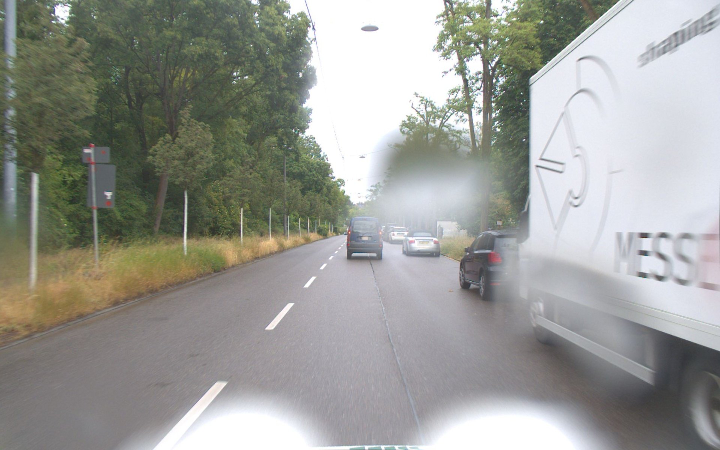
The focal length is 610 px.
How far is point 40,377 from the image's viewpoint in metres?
6.32

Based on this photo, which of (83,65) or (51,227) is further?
(51,227)

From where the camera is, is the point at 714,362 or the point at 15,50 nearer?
the point at 714,362

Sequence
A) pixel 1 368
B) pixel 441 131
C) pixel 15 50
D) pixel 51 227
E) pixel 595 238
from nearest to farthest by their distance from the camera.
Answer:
pixel 595 238 → pixel 1 368 → pixel 15 50 → pixel 51 227 → pixel 441 131

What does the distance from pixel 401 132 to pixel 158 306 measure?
4805 centimetres

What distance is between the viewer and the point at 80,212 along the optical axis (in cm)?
2815

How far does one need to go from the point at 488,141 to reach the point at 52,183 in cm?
1818

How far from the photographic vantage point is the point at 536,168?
7.55 metres

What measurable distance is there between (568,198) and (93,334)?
269 inches

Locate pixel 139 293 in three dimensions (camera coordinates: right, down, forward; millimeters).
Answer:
(-4848, 1473, 12973)

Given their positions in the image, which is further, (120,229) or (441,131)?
(441,131)

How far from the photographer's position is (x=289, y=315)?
10115mm

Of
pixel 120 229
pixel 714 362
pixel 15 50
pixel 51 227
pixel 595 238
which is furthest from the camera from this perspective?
pixel 120 229

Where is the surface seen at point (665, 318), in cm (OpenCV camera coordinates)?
(215, 66, 434)

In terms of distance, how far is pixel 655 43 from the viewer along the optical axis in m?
4.56

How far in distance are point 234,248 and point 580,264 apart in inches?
698

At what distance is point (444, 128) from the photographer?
5101 cm

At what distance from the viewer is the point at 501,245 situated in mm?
12590

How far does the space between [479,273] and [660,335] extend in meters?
7.95

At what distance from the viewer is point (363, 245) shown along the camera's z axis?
26.3 metres

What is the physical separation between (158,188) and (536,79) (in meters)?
39.7

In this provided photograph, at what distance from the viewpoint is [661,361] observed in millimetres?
4662

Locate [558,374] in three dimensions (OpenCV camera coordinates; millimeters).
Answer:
(2057, 1555, 6469)
